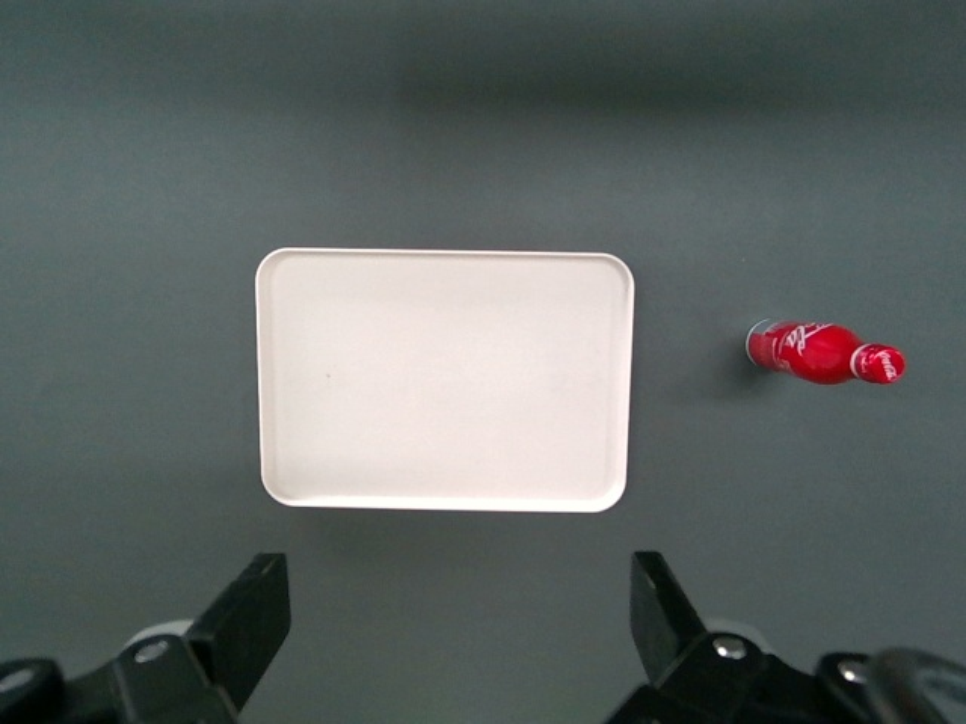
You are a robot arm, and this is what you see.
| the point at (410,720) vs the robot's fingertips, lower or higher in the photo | lower |
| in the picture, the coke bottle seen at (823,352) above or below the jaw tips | above |
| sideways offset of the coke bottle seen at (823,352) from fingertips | 270 millimetres right |
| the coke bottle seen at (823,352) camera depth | 453 millimetres |
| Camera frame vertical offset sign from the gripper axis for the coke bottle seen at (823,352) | up |
